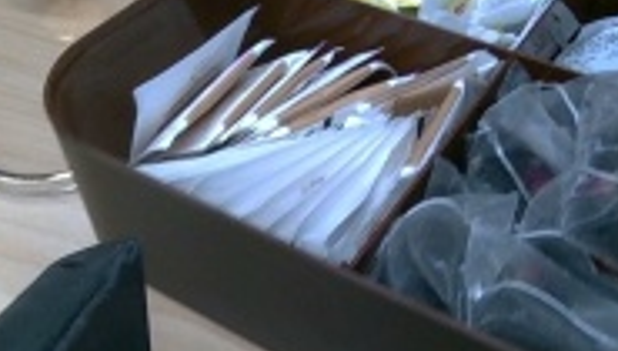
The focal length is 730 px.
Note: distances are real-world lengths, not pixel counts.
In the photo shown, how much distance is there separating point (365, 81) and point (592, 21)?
0.483ft

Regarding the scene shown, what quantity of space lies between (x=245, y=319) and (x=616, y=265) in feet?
0.372

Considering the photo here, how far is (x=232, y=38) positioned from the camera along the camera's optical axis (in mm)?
287

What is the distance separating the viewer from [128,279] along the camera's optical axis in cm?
8.8

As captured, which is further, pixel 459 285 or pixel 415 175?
pixel 415 175

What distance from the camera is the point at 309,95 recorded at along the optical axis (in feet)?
0.897

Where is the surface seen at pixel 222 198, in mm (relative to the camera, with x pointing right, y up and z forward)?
(-26, -7, 219)

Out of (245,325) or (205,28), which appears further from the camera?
(205,28)

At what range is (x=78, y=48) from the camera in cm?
25.3

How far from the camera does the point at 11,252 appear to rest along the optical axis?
27.3cm

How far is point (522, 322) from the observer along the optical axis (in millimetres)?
178

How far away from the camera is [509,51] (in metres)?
0.264

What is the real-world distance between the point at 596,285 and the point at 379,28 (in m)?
0.137

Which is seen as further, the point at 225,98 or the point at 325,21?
the point at 325,21

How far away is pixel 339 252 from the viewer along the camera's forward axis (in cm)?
20.9

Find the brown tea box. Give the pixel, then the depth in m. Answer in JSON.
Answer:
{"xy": [335, 312], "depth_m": 0.194}

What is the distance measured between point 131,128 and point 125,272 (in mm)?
195

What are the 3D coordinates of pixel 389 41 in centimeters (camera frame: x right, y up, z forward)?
(3.2, 5.2, 28.9)
